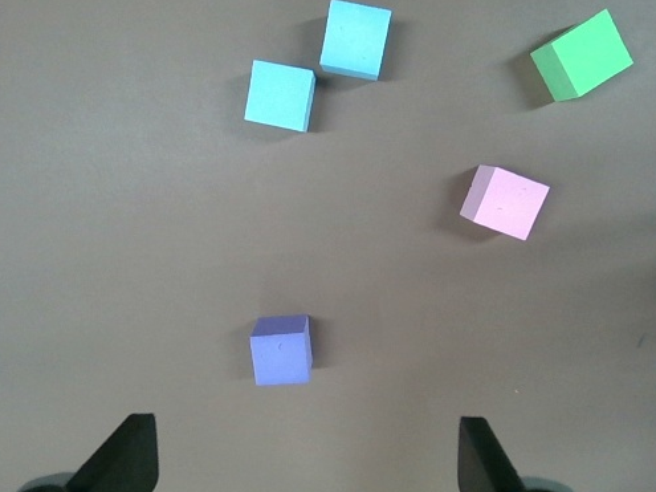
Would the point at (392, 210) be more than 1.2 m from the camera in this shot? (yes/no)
No
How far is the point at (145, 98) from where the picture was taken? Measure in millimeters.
577
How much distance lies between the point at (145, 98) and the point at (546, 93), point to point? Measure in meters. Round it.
0.44
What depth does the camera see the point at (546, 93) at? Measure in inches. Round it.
22
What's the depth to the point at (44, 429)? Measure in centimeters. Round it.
66
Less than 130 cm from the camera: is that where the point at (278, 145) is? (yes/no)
Yes
